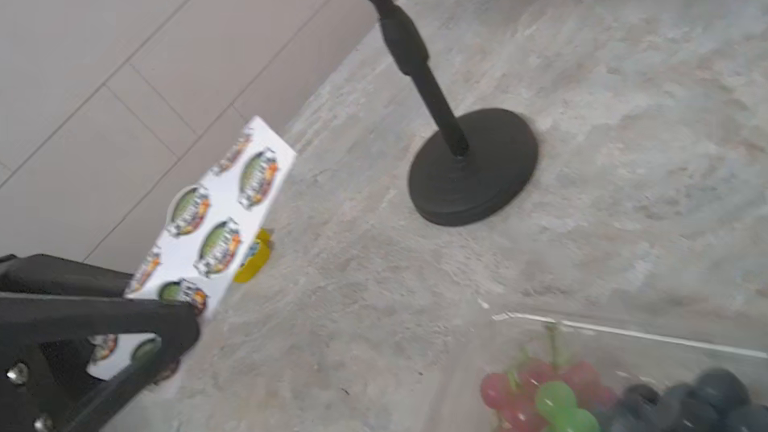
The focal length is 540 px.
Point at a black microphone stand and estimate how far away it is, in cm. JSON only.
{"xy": [472, 167], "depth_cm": 44.5}
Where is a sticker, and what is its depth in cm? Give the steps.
Position in the image: (257, 177)
Edges: (244, 207), (270, 150)
Span in the image = √((270 − 244)² + (207 − 150)²) = 63 px
Actual span ≈ 2.3 cm
Depth = focal length × actual span / span in the image = 540 × 2.3 / 63 = 19.7 cm
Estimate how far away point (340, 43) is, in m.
0.787
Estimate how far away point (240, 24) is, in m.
0.699
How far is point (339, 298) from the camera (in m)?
0.465
